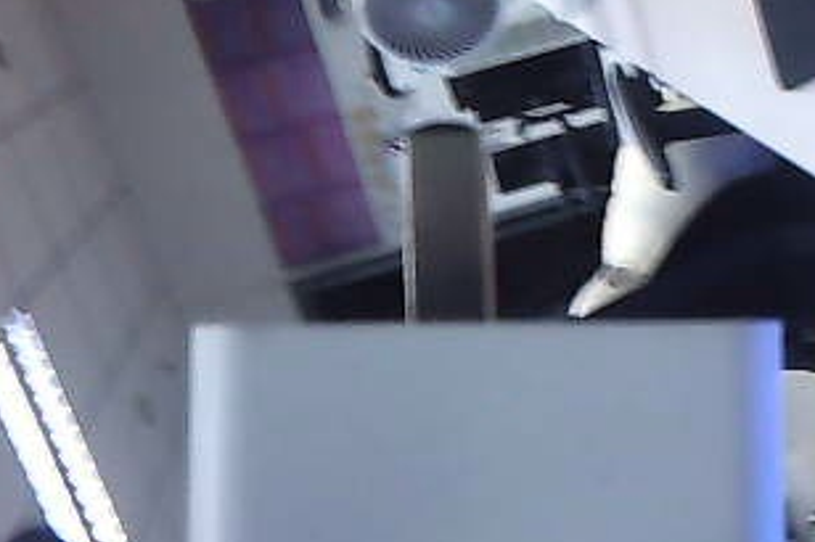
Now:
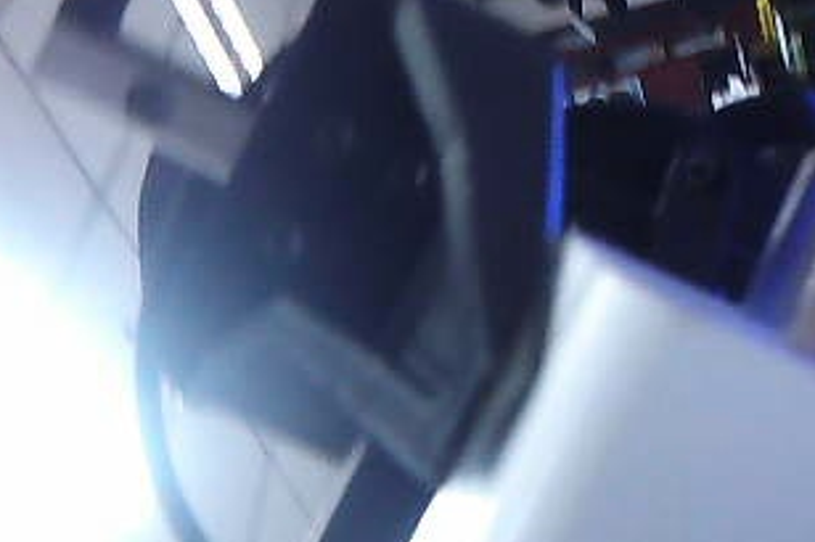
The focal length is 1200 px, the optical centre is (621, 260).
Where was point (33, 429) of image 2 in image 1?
out of view
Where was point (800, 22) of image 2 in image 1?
hidden
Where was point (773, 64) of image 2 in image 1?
hidden
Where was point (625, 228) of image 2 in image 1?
out of view
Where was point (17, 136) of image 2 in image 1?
out of view
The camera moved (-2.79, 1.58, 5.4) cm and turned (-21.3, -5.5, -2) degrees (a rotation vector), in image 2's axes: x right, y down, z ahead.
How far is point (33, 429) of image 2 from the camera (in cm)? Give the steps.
Same point in image 1: out of view, so can't triangulate
Depth ≈ 299.8 cm
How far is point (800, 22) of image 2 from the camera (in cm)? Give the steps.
Same point in image 1: hidden, so can't triangulate
Depth ≈ 524.1 cm
